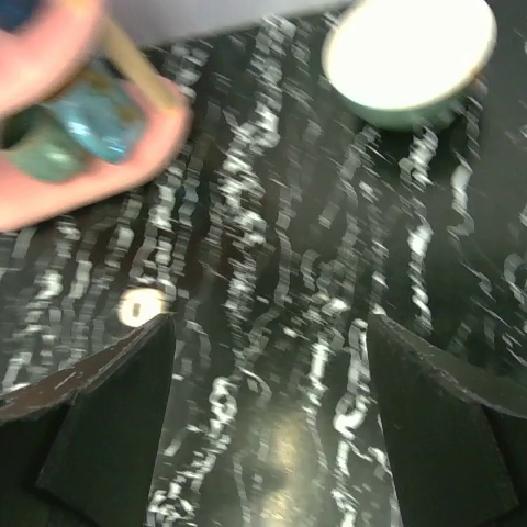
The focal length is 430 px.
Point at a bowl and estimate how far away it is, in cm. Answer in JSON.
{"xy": [403, 60], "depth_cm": 45.5}
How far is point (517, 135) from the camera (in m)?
0.418
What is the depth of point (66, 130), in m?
0.548
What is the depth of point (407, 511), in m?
0.105
